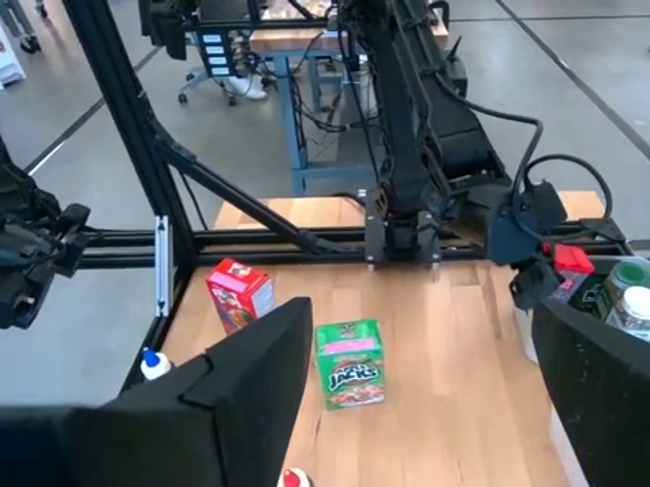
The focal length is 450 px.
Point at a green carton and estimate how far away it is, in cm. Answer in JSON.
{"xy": [350, 356], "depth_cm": 48.1}
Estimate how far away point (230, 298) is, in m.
0.560
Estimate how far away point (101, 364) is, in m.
1.589
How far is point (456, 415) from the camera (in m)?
0.543
